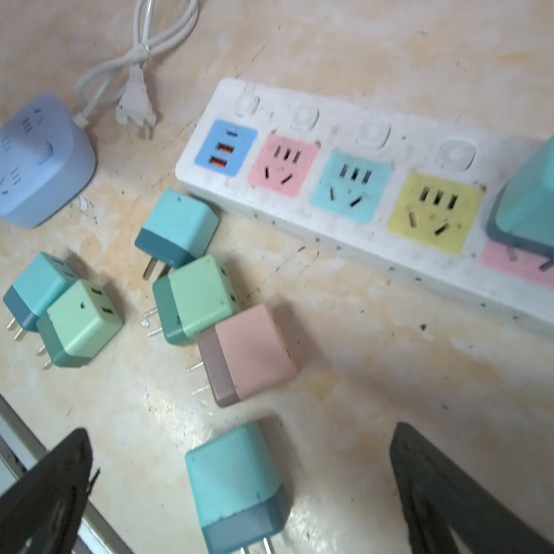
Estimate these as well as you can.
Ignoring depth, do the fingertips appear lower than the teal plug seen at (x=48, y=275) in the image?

yes

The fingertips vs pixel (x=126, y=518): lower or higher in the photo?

higher

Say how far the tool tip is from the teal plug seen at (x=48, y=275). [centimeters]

~20.0 centimeters

